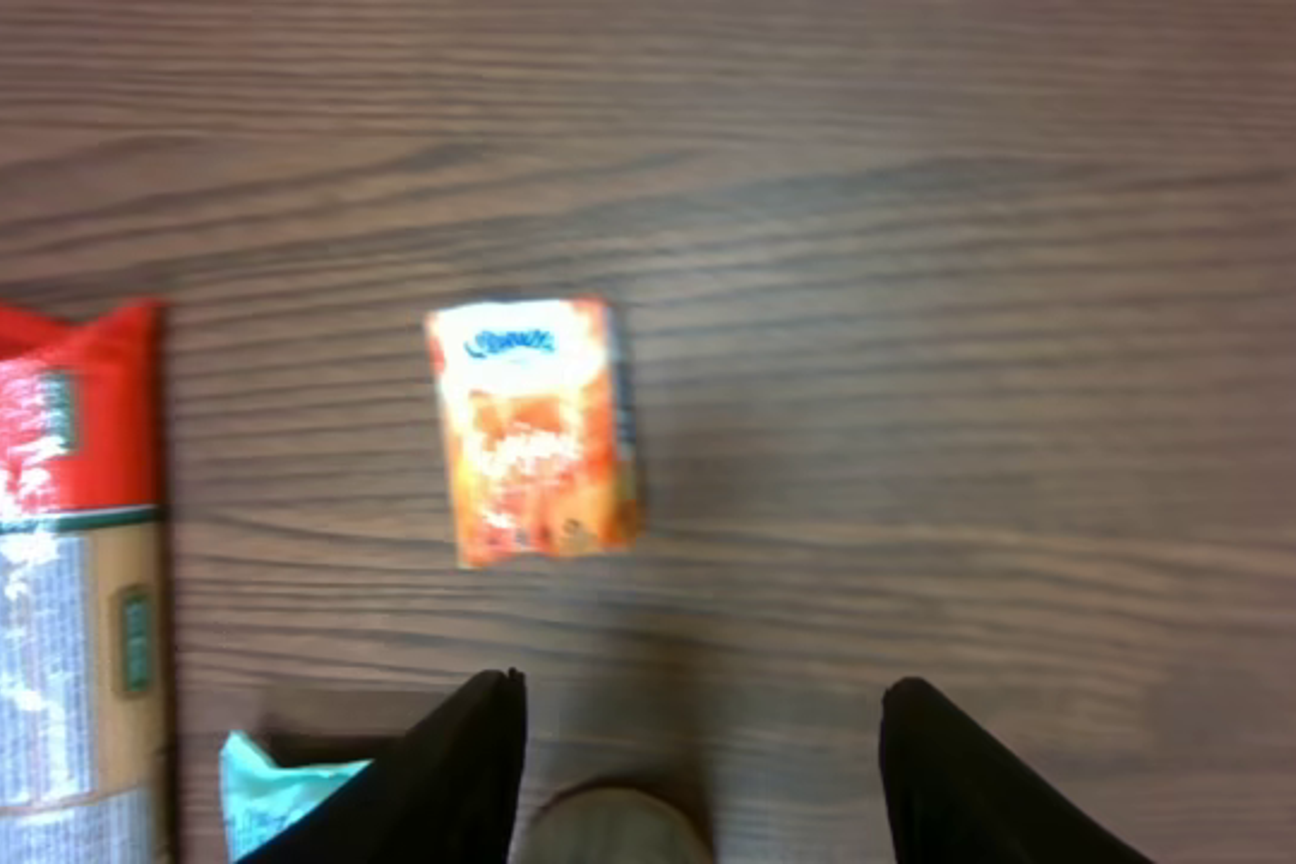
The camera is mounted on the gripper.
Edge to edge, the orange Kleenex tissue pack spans 0.05 m.
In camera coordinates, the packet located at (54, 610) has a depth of 0.22 m.
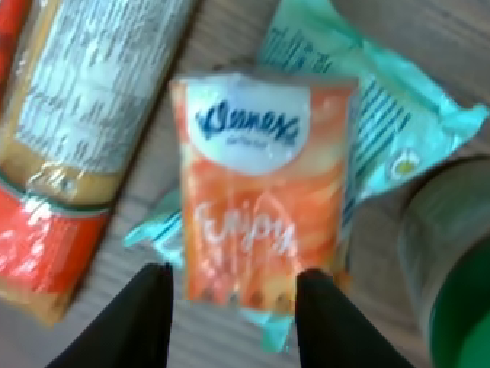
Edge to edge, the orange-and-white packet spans 0.05 m.
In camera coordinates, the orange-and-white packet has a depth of 0.13 m.
